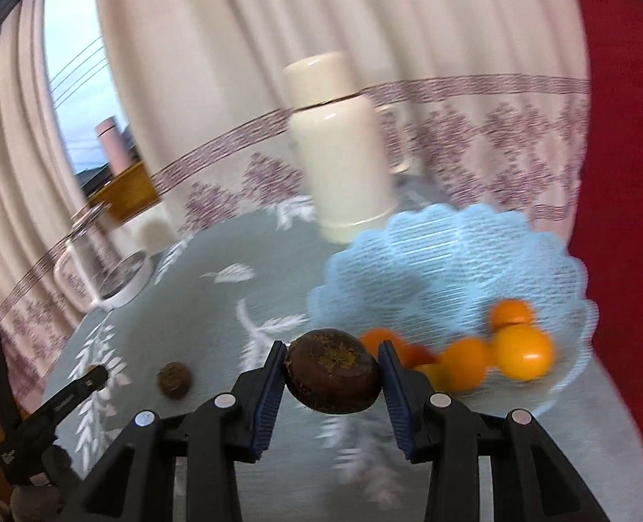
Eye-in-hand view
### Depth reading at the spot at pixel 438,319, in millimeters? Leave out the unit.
223

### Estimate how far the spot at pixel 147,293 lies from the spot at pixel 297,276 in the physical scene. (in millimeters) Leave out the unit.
318

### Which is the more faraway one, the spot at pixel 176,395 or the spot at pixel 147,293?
spot at pixel 147,293

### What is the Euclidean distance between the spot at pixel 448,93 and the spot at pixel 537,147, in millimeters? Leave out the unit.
309

